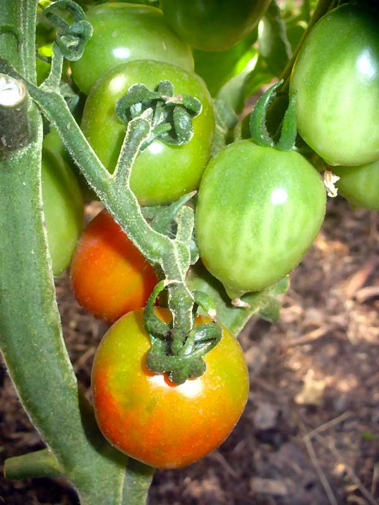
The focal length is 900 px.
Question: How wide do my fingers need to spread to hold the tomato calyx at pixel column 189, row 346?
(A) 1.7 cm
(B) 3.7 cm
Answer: A

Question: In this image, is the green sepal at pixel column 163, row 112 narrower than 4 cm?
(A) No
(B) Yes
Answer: B

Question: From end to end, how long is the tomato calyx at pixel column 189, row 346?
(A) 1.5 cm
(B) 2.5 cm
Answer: B

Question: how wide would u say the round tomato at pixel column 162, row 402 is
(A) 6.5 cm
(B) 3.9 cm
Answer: B

